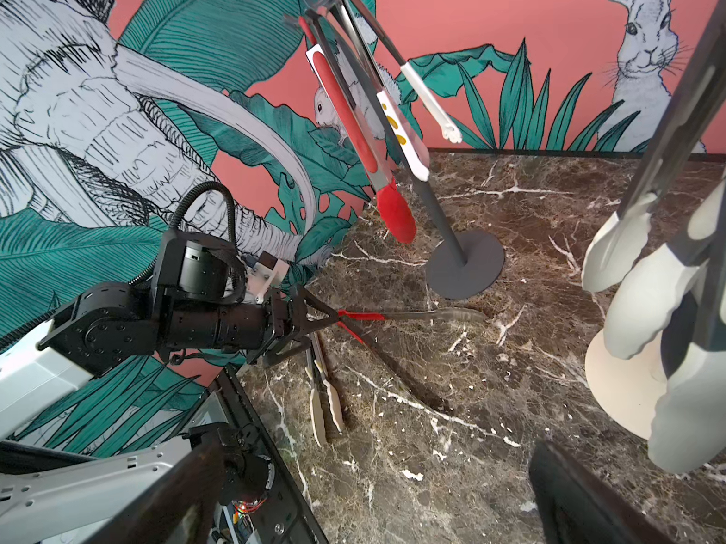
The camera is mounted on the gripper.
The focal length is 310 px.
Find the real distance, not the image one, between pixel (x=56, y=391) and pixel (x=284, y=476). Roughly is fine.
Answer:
339 millimeters
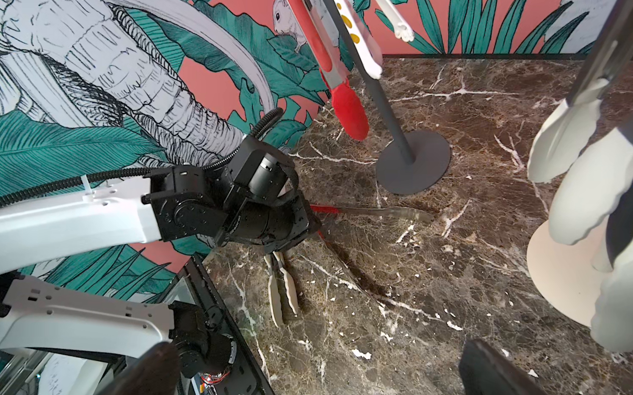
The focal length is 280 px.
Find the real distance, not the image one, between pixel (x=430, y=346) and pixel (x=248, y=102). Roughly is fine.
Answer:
628 millimeters
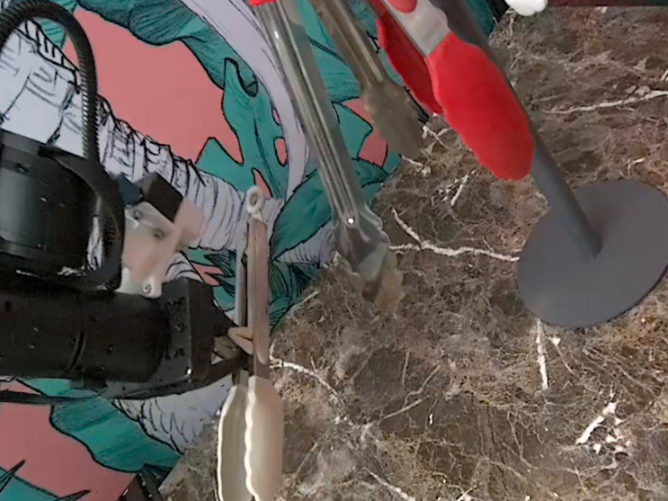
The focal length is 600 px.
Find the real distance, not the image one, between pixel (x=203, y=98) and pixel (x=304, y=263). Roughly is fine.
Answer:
214 millimeters
